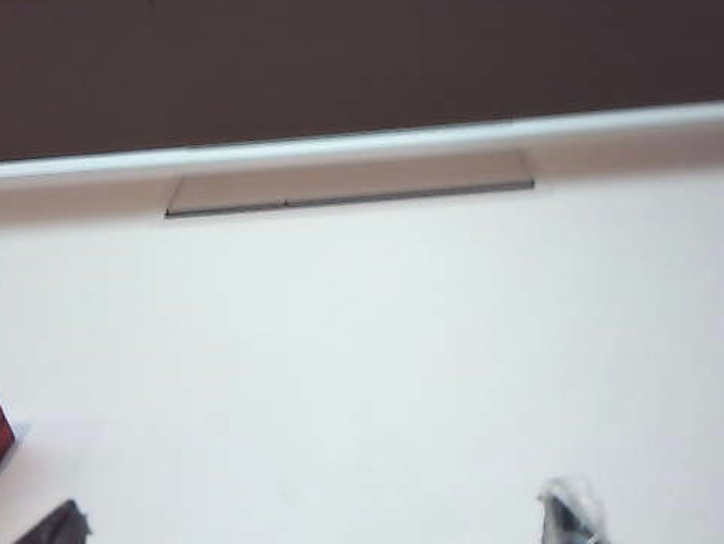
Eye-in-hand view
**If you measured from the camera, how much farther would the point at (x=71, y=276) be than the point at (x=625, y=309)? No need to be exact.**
It's 4 in deeper.

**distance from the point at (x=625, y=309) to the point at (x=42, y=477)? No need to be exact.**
About 16 in.

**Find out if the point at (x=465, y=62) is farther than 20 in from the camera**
yes

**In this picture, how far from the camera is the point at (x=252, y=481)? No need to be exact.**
The camera is 16 in from the point at (x=252, y=481).

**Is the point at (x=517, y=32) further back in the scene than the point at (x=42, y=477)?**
yes

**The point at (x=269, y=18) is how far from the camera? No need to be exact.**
Approximately 27 in.

